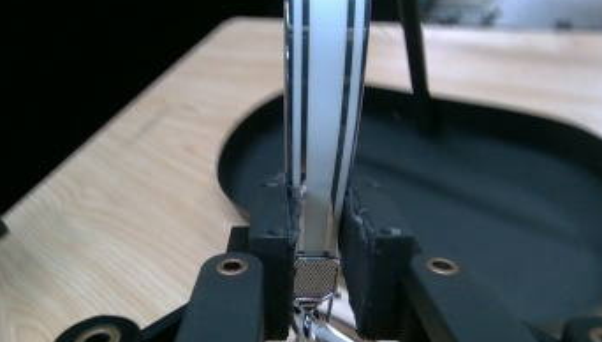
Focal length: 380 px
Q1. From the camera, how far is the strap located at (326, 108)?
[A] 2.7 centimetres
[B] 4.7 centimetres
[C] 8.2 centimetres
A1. [C]

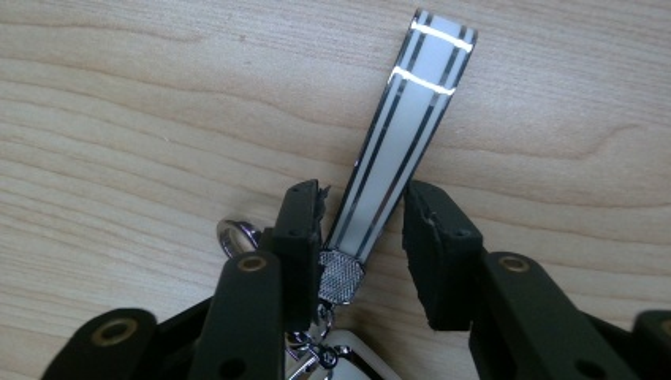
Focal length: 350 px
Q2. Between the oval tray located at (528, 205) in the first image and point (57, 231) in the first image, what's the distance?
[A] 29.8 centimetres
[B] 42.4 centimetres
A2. [B]

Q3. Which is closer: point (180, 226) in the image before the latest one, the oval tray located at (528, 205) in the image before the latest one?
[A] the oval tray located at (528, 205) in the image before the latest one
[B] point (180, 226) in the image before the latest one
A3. [A]

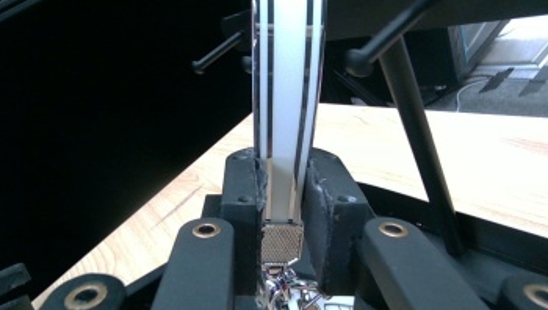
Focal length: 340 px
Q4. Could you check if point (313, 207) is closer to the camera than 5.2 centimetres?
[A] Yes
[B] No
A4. [B]

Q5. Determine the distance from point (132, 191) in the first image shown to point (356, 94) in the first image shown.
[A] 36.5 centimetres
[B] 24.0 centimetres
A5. [A]

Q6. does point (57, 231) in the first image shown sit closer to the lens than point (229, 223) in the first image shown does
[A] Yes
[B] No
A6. [B]

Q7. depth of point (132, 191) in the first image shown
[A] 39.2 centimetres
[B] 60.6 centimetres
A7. [A]

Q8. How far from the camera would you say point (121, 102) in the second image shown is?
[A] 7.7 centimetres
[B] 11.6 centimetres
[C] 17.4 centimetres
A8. [B]

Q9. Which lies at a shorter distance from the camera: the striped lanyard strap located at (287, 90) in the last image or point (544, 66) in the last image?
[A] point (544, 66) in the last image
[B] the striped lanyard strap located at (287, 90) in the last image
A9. [B]

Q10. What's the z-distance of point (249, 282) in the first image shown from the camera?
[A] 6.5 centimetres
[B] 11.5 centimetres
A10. [A]

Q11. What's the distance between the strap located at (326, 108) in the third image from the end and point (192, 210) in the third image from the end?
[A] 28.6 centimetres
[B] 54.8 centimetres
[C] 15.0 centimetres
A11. [A]

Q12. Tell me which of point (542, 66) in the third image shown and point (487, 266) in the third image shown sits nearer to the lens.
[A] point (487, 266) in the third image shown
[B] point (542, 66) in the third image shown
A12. [A]

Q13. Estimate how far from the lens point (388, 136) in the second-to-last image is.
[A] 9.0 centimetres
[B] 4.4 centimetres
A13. [A]

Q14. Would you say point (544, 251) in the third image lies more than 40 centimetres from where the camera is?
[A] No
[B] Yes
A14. [A]

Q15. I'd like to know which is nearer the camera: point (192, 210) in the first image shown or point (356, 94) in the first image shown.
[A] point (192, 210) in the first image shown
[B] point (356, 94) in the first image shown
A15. [B]

